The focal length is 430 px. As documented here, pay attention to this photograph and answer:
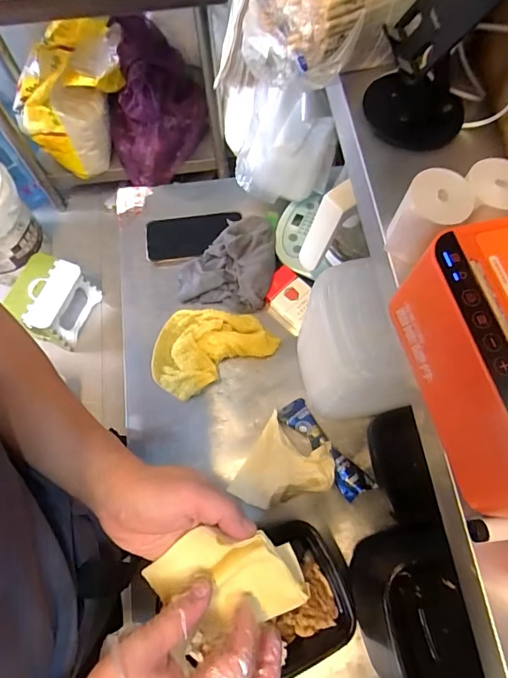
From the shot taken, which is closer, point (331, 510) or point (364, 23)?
point (364, 23)

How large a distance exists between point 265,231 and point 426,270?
443 mm

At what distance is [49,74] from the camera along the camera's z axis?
1.475 meters

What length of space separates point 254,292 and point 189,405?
193mm

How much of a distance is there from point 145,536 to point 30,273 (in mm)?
1337

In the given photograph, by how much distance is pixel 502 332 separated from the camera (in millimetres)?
239

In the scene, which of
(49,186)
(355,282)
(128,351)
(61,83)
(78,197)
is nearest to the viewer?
(355,282)

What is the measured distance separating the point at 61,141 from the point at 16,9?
0.497m

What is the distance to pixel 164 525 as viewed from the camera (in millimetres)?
350

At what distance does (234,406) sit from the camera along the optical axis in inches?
24.31

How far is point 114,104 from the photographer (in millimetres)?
1563

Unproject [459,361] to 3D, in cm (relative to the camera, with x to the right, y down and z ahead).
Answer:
(12.7, 1.4, 26.4)

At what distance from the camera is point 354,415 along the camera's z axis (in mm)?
581

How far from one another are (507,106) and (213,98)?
124.5cm

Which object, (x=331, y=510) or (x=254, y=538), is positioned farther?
(x=331, y=510)

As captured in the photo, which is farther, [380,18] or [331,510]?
[331,510]

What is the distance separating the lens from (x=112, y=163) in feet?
5.401

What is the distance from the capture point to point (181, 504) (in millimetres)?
342

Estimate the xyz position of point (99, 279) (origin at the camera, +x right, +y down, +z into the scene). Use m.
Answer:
(-0.582, -0.223, 1.607)

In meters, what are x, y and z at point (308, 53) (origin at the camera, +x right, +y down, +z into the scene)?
(0.047, -0.245, 0.368)

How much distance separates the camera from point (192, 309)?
66.3 cm

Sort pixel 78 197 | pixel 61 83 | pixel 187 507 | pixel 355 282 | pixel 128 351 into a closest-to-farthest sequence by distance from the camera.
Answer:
1. pixel 187 507
2. pixel 355 282
3. pixel 128 351
4. pixel 61 83
5. pixel 78 197

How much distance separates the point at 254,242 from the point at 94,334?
1.081 m
